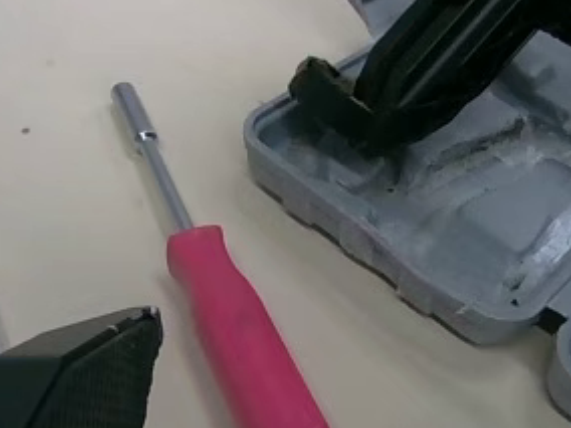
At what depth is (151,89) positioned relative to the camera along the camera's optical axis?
324 millimetres

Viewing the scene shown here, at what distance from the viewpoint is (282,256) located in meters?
0.263

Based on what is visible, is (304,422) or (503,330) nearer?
(304,422)

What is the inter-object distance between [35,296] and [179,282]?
0.147ft

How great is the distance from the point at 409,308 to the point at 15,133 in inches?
6.17

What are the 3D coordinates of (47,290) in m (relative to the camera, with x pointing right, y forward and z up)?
(-0.072, 0.250, -0.024)

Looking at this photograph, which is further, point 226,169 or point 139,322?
point 226,169

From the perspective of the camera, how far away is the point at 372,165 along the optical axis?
0.280 m

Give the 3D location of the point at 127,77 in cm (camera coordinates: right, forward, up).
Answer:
(-6.3, 32.8, 5.4)

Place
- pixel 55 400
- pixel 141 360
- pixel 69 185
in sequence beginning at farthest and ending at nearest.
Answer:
1. pixel 69 185
2. pixel 141 360
3. pixel 55 400

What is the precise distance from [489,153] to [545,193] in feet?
0.087

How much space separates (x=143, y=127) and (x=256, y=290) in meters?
0.082

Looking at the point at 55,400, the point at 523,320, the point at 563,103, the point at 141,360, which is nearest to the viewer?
the point at 55,400

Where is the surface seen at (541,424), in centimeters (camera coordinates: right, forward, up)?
(7.5, 22.3, -6.2)

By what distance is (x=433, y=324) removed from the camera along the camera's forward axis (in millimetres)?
247

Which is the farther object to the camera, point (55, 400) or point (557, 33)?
point (557, 33)

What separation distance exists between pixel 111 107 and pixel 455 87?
0.135 m

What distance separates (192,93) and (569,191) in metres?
0.151

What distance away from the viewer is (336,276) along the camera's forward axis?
0.259m

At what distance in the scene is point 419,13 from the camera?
256 mm

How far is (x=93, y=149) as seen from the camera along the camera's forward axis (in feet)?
0.971

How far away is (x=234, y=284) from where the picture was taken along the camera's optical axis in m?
0.231

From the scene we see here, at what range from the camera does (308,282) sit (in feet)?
0.841
